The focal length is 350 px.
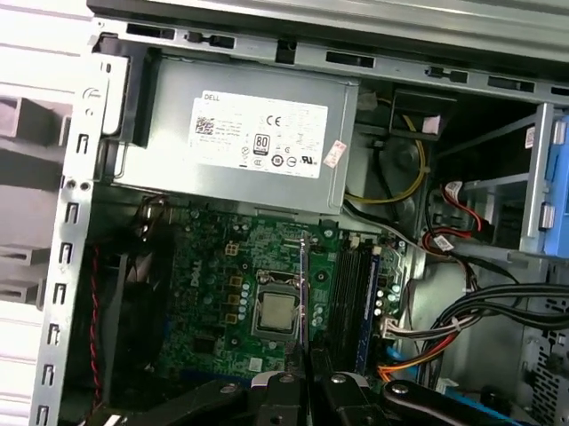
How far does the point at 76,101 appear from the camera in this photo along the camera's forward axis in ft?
0.623

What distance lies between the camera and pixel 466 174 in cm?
28.8

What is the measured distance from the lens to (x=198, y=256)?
344 millimetres

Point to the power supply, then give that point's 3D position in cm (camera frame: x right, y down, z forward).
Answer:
(236,143), at (-2.7, -4.3, 20.3)

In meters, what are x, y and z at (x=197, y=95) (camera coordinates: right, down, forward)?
(-0.049, -0.071, 0.203)

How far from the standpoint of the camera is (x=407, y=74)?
19.4cm

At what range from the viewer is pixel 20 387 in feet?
1.167

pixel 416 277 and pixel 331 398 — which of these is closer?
pixel 331 398

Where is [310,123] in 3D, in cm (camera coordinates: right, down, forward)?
(1.6, -5.4, 20.3)

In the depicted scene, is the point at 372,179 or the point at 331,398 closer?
the point at 331,398

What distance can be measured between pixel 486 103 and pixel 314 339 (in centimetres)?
24.7

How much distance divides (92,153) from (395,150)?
0.901 feet

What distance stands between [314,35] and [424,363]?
27.0 centimetres

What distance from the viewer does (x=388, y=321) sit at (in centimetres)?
32.1

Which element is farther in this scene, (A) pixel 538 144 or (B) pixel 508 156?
(B) pixel 508 156

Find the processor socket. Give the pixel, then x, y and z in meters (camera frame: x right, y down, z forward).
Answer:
(276, 312), at (-0.006, 0.091, 0.338)

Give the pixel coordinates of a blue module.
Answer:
[371, 303]

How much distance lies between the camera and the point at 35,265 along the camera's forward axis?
0.350 m

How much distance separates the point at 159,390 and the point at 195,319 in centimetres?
6.8

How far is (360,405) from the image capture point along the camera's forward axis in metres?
0.086
